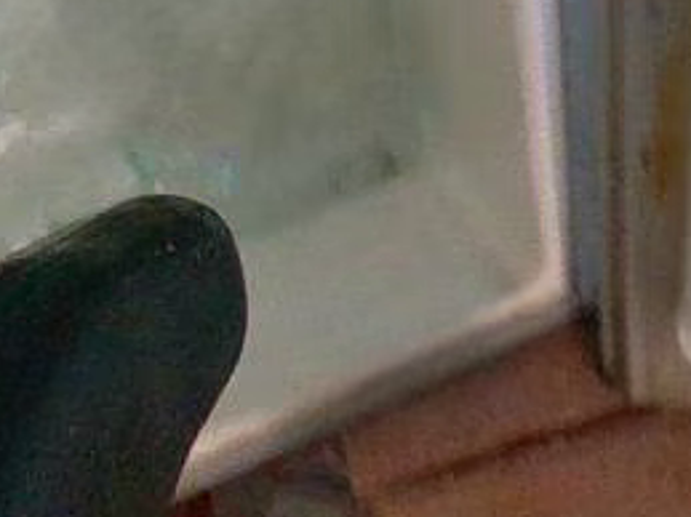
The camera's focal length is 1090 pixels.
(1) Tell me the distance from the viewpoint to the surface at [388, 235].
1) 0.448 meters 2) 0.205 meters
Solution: 1
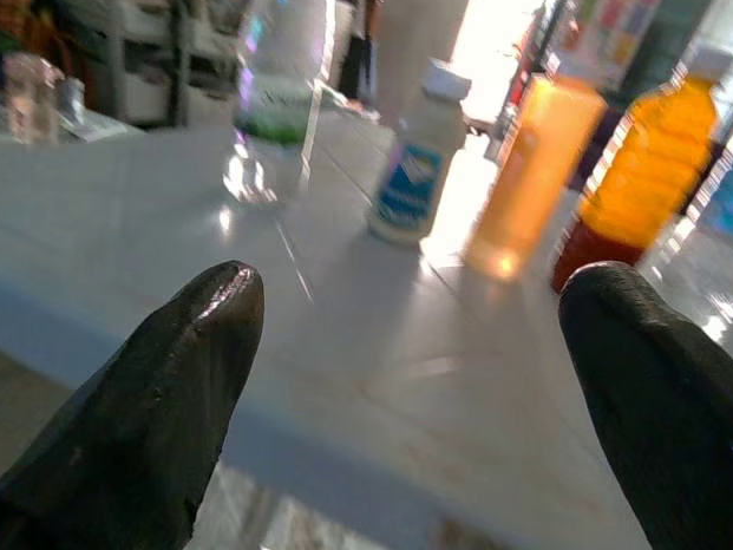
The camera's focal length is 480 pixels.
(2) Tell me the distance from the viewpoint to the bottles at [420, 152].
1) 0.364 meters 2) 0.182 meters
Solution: 1
